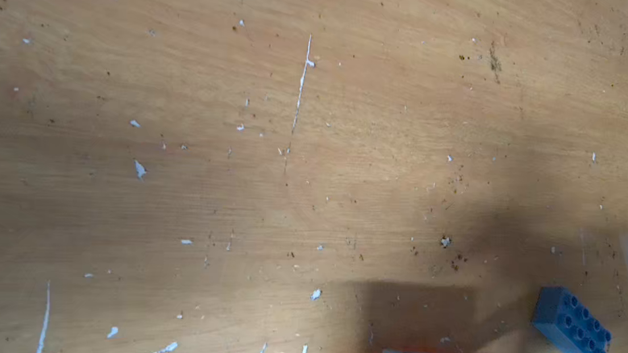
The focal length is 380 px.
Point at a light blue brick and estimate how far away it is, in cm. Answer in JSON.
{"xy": [564, 319], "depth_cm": 28.5}
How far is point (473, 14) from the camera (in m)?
0.31
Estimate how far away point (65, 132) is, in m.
0.17
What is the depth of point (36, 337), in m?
0.16
